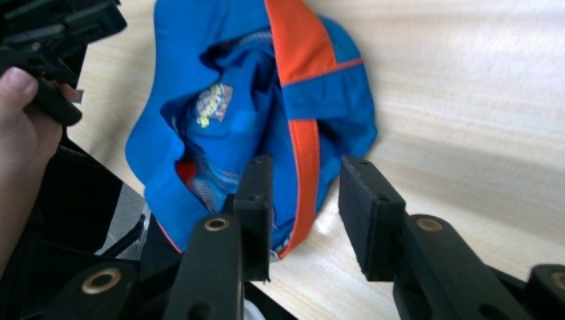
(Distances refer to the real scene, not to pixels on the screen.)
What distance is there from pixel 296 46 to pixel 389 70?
54 millimetres

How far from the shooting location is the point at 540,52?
12.2 centimetres

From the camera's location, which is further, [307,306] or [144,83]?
[144,83]

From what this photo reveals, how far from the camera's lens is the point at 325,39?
6.06 inches

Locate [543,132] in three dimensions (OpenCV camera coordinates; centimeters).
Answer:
(10.8, -1.1, 11.9)

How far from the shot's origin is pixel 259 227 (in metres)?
0.074

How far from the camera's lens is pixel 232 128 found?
176 millimetres

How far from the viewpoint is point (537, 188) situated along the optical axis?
118 mm

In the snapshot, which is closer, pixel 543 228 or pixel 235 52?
pixel 543 228

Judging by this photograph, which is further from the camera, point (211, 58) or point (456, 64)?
point (211, 58)

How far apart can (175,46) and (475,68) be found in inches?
8.81

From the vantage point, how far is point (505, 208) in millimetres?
123

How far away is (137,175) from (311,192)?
0.166m

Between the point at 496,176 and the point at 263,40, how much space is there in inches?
5.82

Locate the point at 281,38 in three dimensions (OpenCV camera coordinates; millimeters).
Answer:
(0, -62, 148)

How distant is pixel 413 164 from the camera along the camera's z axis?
0.483ft

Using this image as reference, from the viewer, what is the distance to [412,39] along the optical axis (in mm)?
155
